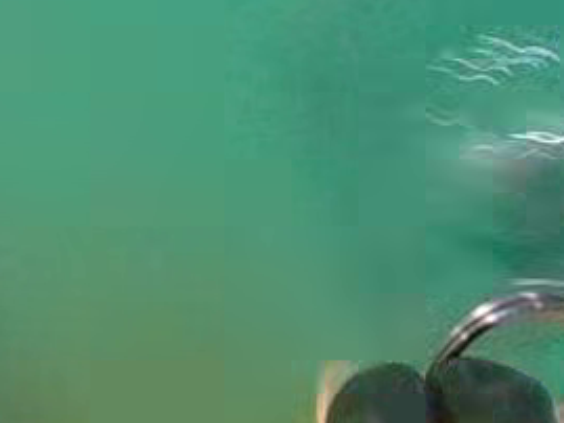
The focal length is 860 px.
<question>What's the depth of point (514, 86) in this frame?</question>
<answer>105mm</answer>
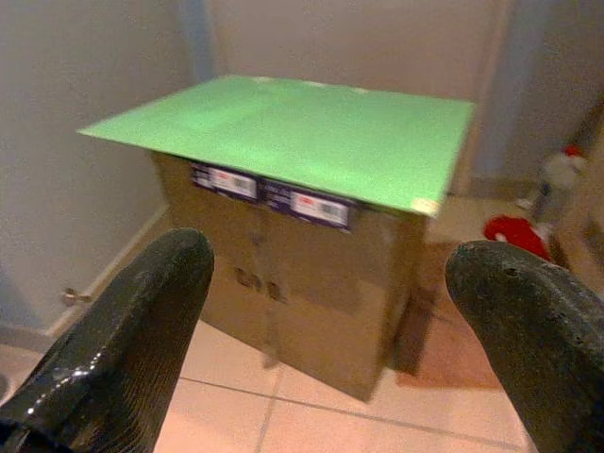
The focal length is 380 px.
<question>What's the depth of point (512, 377) in this frame?</question>
<answer>78mm</answer>
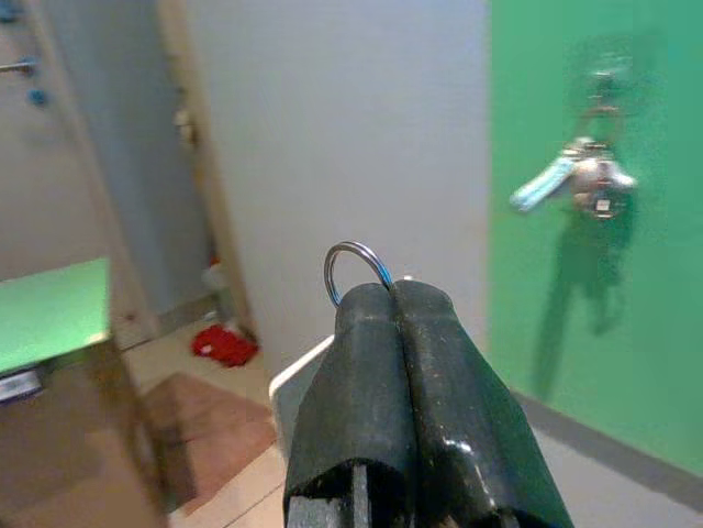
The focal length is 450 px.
<question>What's the depth of point (190, 40) in this frame?</question>
<answer>822mm</answer>
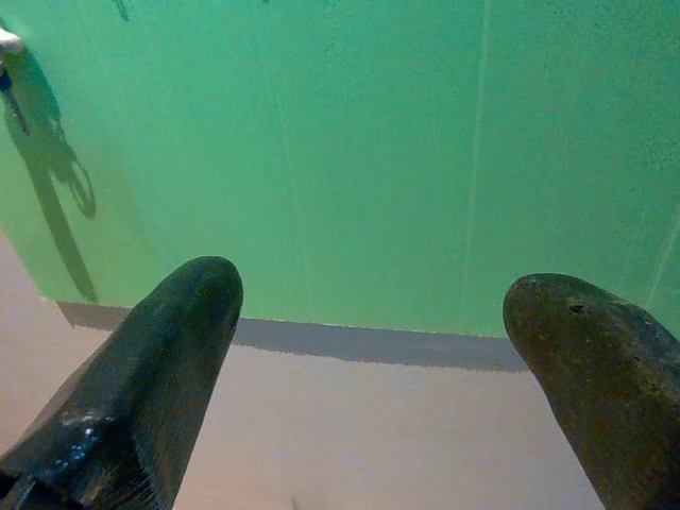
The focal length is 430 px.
<question>What's the depth of point (415, 162) in this frame?</question>
<answer>268mm</answer>
